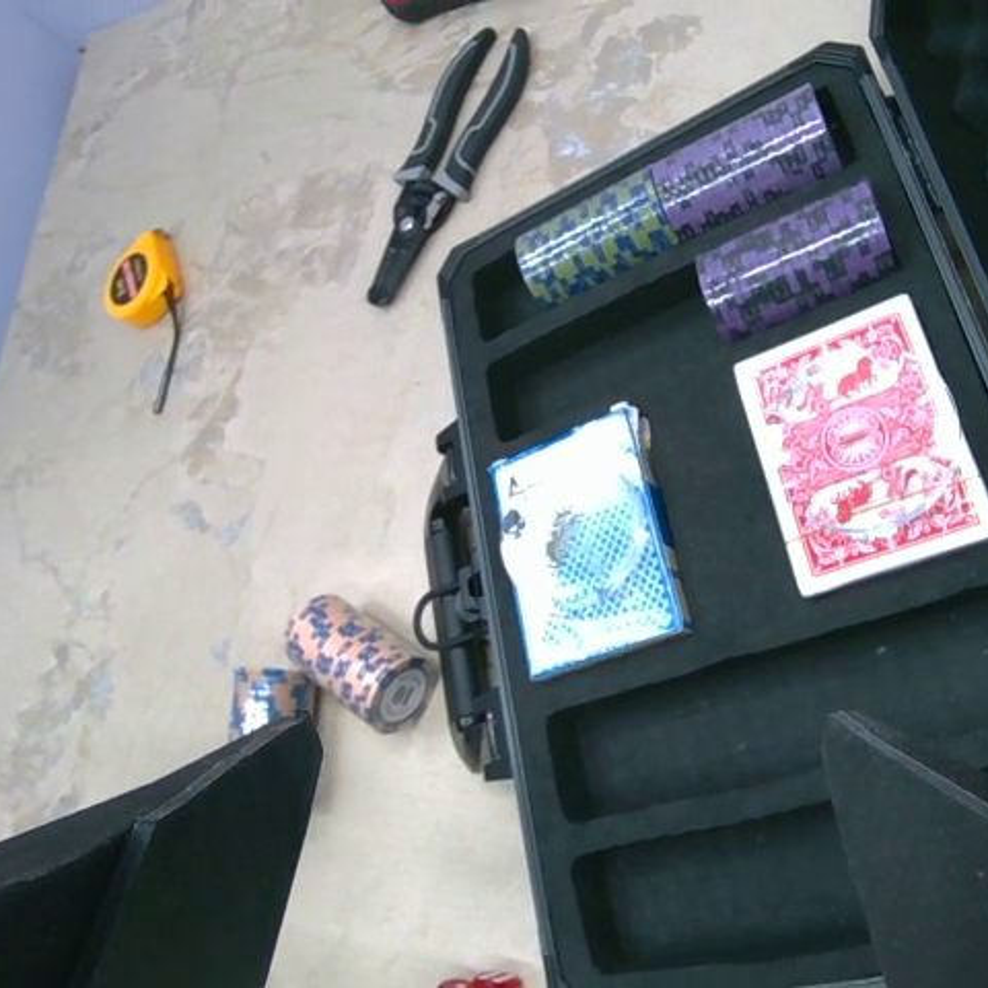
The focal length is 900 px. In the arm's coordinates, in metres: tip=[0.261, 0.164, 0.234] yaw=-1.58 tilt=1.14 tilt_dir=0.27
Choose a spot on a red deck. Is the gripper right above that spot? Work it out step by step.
Red deck: pixel (861, 443)
Going straight down, the gripper lands at: (880, 771)
Error right in the image ≈ 0.020 m, ignoring height (the point only appears left of the landing spot because of the viewpoint)
Error up in the image ≈ 0.101 m
Image right, in the arm's axes = (cos(yaw), sin(yaw)) = (cos(-1.58), sin(-1.58)) = (-0.009, -1.000)
Image up, in the arm's axes = (-sin(yaw), cos(yaw)) = (1.000, -0.009)
Move = error right × image right + error up × image up = 0.020 × (-0.009, -1.000) + 0.101 × (1.000, -0.009) = (0.101, -0.021) m
Goal = tip + move = (0.261, 0.164) + (0.101, -0.021) = (0.362, 0.143) m
Distance to move = √(0.101² + (-0.021)²) = 0.103 m
Lined up (within 0.02 m)? 0.103 ≥ 0.02, so no
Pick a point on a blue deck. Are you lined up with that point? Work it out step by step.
Blue deck: pixel (585, 540)
Going straight down, the gripper lands at: (880, 771)
Error right in the image ≈ -0.083 m
Error up in the image ≈ 0.082 m
Image right, in the arm's axes = (cos(yaw), sin(yaw)) = (cos(-1.58), sin(-1.58)) = (-0.009, -1.000)
Image up, in the arm's axes = (-sin(yaw), cos(yaw)) = (1.000, -0.009)
Move = error right × image right + error up × image up = -0.083 × (-0.009, -1.000) + 0.082 × (1.000, -0.009) = (0.083, 0.082) m
Goal = tip + move = (0.261, 0.164) + (0.083, 0.082) = (0.344, 0.246) m
Distance to move = √(0.083² + 0.082²) = 0.117 m
Lined up (within 0.02 m)? 0.117 ≥ 0.02, so no
